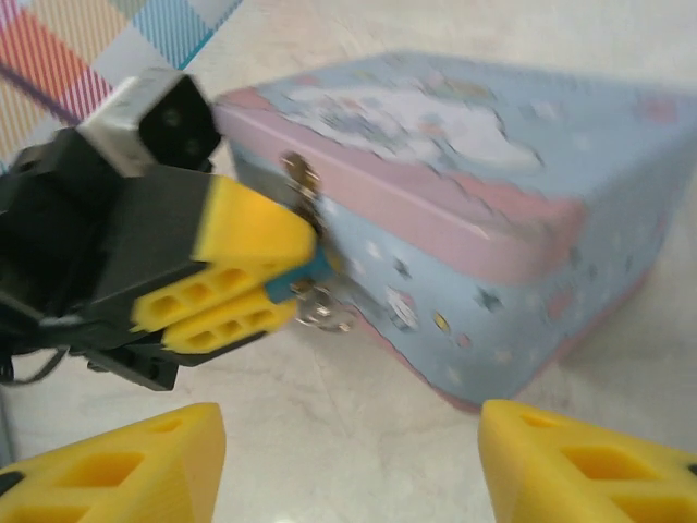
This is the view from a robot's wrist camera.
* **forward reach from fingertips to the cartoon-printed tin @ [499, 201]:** 35 mm.
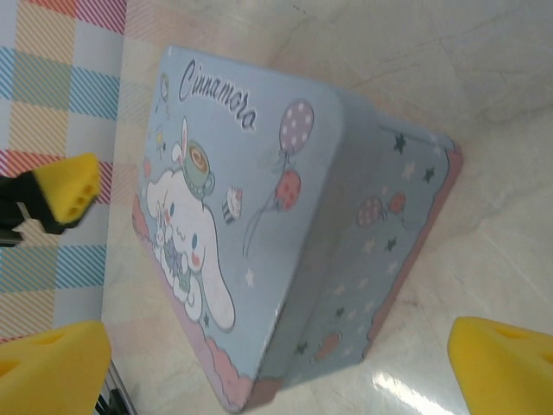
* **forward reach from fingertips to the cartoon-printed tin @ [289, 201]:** 31 mm.
